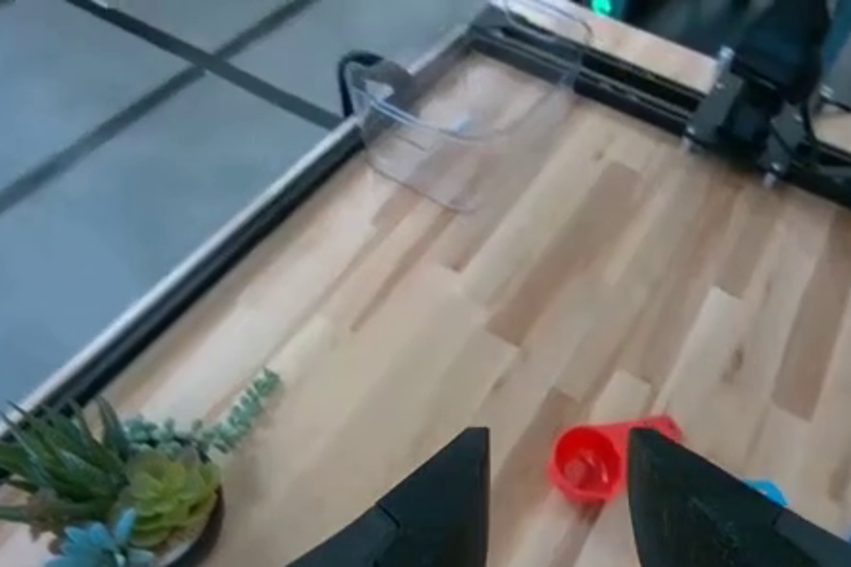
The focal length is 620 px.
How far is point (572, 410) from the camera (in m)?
0.548
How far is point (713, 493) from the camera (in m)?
0.080
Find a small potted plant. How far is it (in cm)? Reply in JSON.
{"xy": [119, 485], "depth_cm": 39.8}
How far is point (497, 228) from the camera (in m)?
0.653
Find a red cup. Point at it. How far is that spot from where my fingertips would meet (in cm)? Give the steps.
Where the fingertips would meet: pixel (568, 458), depth ≈ 11.0 cm
Red cup: pixel (589, 456), depth ≈ 51.4 cm
Ahead = object depth − fingertip depth = 51.4 − 11.0 = 40.4 cm
Right of the fingertips ≈ 5.5 cm
Down from the fingertips ≈ 7.0 cm
Straight-line distance = √(ahead² + right² + down²) = √(40.4² + 5.5² + 7.0²) = 41.4 cm
